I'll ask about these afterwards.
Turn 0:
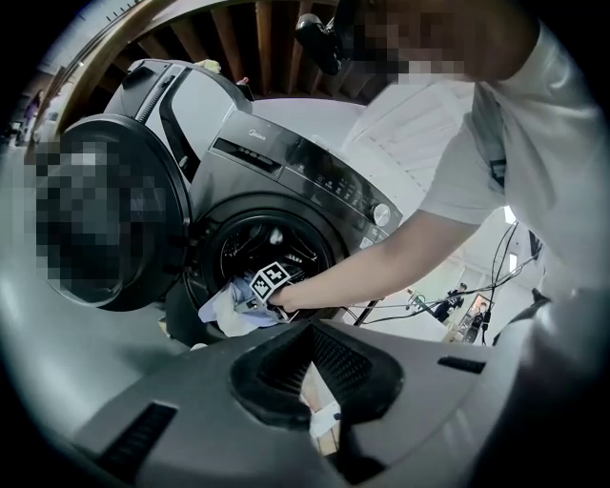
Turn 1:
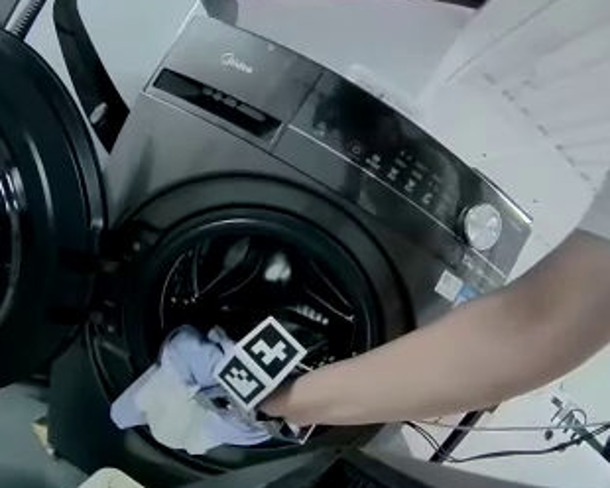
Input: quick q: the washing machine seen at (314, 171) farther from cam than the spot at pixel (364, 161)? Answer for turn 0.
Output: No.
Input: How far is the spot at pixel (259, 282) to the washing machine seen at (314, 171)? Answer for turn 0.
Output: 31.4 centimeters.
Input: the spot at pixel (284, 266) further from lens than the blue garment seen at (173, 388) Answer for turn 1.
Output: Yes.
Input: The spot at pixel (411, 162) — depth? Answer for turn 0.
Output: 210.7 centimeters.
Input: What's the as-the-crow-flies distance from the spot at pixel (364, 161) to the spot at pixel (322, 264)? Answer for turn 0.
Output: 337.7 centimeters.
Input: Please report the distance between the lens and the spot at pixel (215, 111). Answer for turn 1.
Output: 36.7 centimeters.
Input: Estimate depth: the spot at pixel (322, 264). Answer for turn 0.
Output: 41.3 centimeters.
